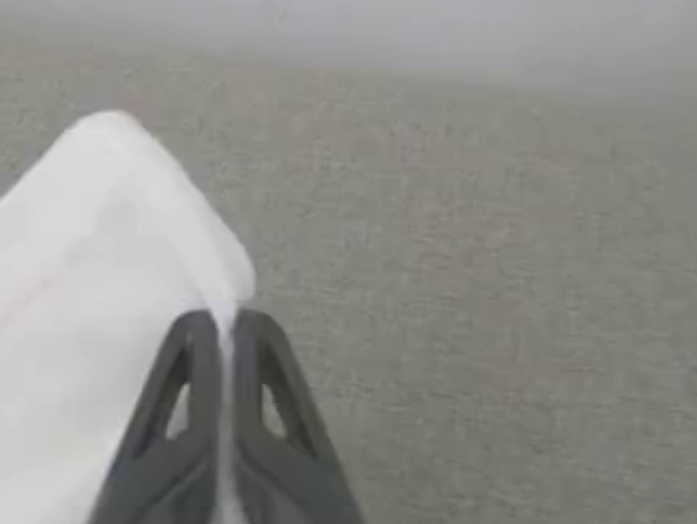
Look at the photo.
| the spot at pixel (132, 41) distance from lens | 50.8 cm |
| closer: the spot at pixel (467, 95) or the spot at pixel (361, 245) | the spot at pixel (361, 245) |
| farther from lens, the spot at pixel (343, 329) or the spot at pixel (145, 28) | the spot at pixel (145, 28) |
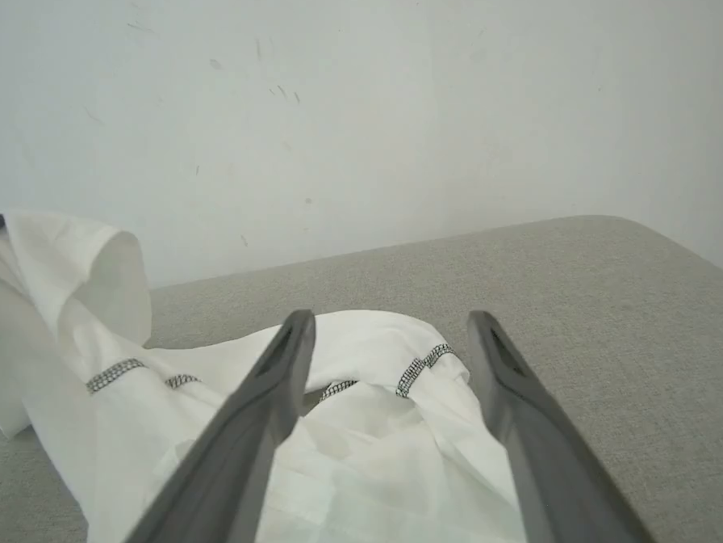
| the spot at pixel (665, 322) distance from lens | 29.9 cm |
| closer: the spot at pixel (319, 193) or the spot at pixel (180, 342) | the spot at pixel (180, 342) |
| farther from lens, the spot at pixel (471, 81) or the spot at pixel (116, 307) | the spot at pixel (471, 81) |
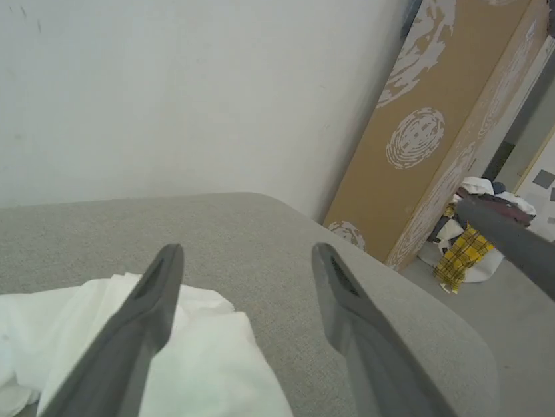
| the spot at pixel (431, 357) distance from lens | 35.9 cm |
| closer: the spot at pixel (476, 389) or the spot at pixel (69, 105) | the spot at pixel (476, 389) |
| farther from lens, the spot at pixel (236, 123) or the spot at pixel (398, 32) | the spot at pixel (398, 32) |
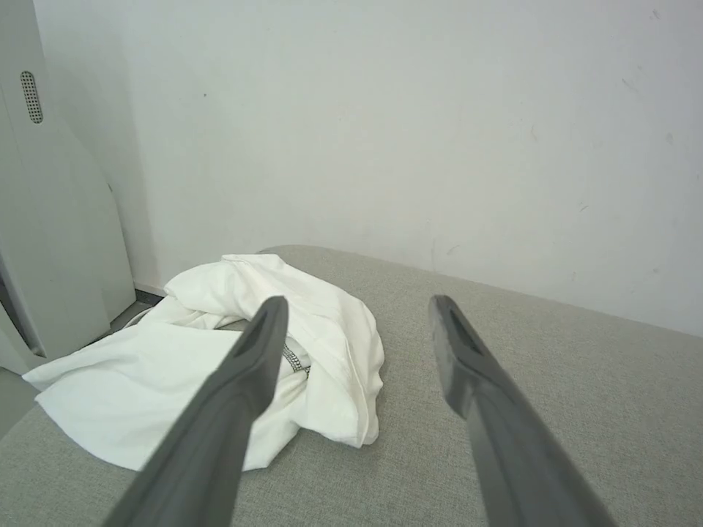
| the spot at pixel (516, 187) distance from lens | 62.7 cm |
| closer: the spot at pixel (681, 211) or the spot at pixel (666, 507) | the spot at pixel (666, 507) |
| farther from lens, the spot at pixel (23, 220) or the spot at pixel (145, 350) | the spot at pixel (23, 220) |
